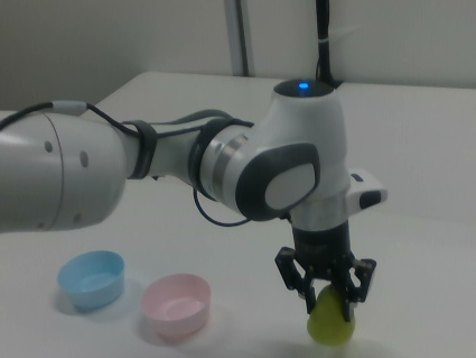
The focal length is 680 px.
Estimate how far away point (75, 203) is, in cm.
60.3
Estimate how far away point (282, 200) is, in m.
0.758
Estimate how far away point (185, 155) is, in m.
0.809
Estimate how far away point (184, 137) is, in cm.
80.6
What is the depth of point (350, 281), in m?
0.938
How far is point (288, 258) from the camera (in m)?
0.949
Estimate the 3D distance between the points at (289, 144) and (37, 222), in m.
0.294
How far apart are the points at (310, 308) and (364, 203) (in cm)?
20.0
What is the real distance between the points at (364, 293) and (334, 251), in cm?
8.3
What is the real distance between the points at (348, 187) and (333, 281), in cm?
14.5
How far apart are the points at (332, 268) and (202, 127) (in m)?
0.262
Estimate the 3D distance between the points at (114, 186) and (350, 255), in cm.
39.5
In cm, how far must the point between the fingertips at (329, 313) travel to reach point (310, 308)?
2.9
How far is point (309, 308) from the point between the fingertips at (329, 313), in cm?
3.1
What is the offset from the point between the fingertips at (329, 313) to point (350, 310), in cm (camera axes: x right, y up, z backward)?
2.4, 0.9, 3.1
